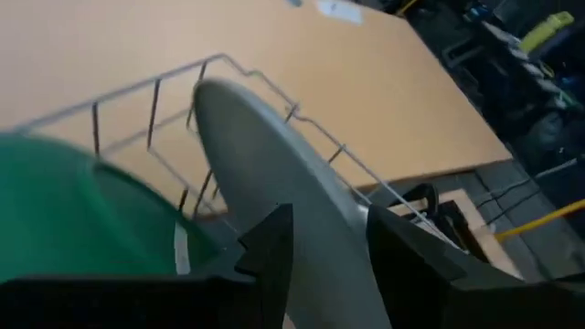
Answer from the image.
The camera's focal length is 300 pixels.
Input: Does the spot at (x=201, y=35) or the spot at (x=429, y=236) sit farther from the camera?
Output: the spot at (x=201, y=35)
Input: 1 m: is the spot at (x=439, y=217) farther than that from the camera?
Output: nope
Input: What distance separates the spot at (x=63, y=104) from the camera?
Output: 0.379 m
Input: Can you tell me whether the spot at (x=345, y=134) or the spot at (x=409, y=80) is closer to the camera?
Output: the spot at (x=345, y=134)
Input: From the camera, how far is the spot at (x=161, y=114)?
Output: 0.440 m
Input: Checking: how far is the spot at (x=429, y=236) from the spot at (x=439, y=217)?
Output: 0.613 m
